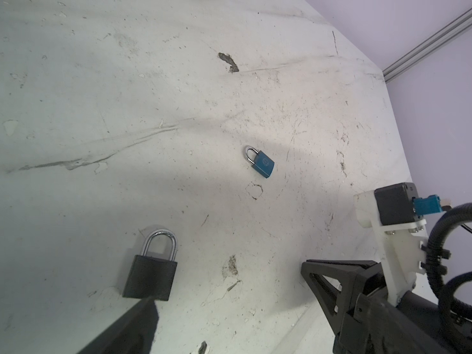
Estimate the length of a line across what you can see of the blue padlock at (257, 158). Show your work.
True size ≈ 4.3 cm
Edge pixels: (245, 148), (271, 171)
Size in pixels = √((271 − 245)² + (171 − 148)²) = 35 px
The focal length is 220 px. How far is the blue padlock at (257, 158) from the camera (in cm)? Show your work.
Depth = focal length × true size ÷ size in pixels = 220 × 4.3 ÷ 35 = 27.0 cm
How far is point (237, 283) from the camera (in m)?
0.218
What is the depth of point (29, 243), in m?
0.140
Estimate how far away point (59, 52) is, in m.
0.178
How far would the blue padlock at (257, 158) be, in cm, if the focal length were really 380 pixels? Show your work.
Depth = focal length × true size ÷ size in pixels = 380 × 4.3 ÷ 35 = 46.7 cm
